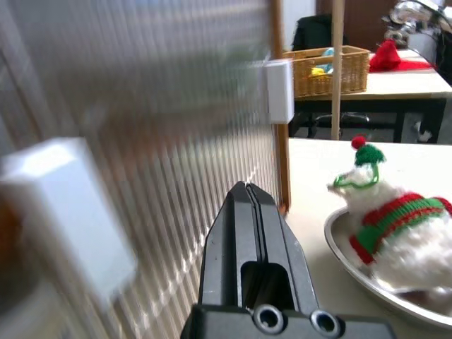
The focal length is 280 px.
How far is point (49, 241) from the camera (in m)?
0.093
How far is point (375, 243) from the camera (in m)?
0.243
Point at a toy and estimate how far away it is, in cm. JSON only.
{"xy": [400, 240], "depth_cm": 22.4}
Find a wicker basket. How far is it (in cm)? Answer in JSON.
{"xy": [354, 67], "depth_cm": 94.9}
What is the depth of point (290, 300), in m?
0.064
